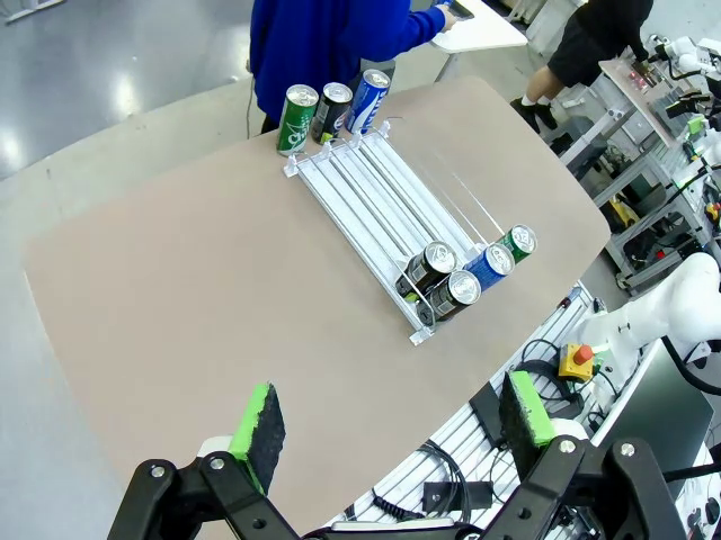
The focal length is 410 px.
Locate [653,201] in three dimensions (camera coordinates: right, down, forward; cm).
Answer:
(191.4, -47.9, 214.3)

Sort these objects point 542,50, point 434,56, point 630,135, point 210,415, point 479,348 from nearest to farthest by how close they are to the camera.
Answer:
point 210,415 → point 479,348 → point 434,56 → point 630,135 → point 542,50

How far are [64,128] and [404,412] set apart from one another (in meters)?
1.968

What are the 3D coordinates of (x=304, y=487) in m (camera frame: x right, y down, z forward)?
(-0.075, 0.289, 0.501)

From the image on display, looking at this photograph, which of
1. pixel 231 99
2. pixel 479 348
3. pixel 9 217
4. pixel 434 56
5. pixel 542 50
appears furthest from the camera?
pixel 542 50

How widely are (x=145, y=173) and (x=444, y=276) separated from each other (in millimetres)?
1500

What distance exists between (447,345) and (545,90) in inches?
90.49

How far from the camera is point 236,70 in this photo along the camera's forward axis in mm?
1977

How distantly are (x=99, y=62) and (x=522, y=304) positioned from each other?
7.800 feet

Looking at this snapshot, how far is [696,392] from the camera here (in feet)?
2.971

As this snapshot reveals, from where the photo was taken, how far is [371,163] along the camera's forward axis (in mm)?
759

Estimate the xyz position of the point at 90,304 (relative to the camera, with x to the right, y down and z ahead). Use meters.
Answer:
(-0.392, 0.042, 0.503)

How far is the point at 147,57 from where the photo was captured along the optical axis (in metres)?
1.835

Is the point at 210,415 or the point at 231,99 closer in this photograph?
the point at 210,415

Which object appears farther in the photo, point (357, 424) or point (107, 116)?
point (107, 116)

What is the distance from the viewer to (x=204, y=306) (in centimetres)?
56.0

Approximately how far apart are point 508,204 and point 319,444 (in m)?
0.632

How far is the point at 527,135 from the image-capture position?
0.995 m

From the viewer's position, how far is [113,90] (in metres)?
1.675

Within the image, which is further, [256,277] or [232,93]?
[232,93]

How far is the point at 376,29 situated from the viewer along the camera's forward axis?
2.189 ft

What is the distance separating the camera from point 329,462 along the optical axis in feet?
1.722

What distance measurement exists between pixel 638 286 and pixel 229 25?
10.049ft
